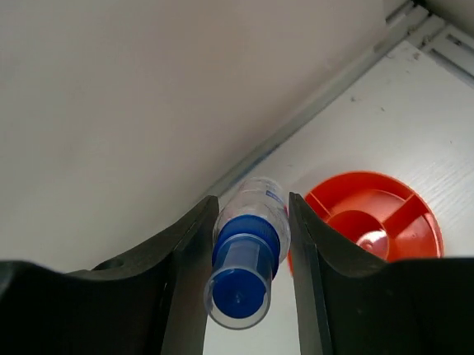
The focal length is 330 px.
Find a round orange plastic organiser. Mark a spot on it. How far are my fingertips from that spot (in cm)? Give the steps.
Where the fingertips would meet: pixel (254, 201), depth ≈ 14.9 cm
Round orange plastic organiser: pixel (401, 219), depth ≈ 31.9 cm
Ahead = object depth − fingertip depth = 31.9 − 14.9 = 17.0 cm
Right of the fingertips ≈ 13.9 cm
Down from the fingertips ≈ 4.0 cm
Straight-line distance = √(ahead² + right² + down²) = √(17.0² + 13.9² + 4.0²) = 22.3 cm
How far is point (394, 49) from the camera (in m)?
0.47
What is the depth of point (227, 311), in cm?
8.3
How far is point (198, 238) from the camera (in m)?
0.10
